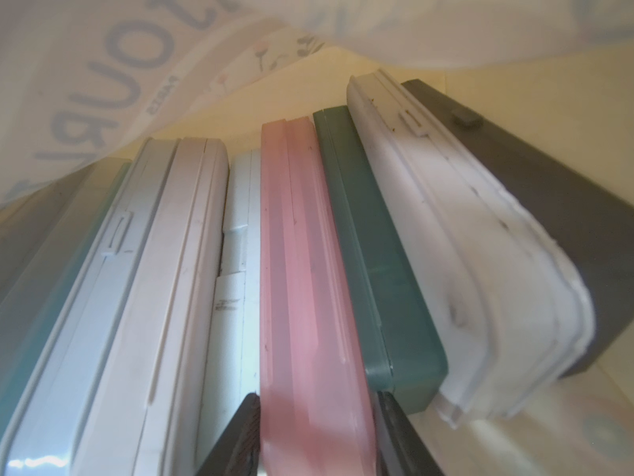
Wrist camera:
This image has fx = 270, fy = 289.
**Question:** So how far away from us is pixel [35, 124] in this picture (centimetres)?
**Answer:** 8.3 centimetres

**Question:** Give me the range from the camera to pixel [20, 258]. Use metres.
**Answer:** 0.138 metres

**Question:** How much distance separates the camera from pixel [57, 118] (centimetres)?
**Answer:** 8.6 centimetres

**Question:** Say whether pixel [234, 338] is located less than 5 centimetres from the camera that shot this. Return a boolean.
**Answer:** false

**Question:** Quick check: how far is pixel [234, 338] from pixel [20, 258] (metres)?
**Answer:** 0.121 metres

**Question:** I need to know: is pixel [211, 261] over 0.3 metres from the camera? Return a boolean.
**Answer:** false

